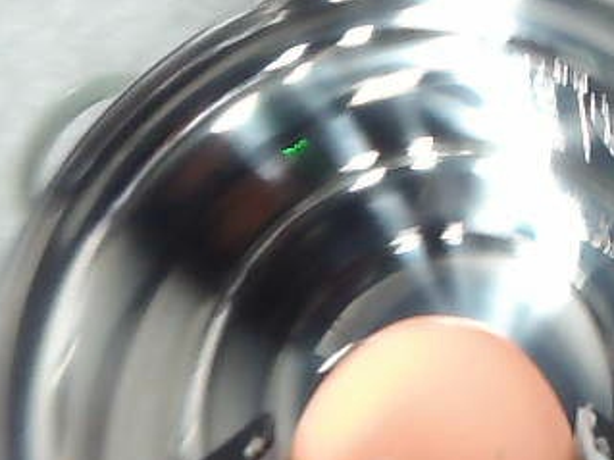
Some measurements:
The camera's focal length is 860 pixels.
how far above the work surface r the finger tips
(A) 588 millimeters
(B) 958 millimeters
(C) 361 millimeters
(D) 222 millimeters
D
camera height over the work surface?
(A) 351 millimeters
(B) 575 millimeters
A
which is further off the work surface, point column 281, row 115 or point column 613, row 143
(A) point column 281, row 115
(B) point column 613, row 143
A
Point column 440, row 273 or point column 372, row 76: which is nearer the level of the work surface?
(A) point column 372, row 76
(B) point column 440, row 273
B
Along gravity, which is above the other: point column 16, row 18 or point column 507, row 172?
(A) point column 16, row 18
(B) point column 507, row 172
B
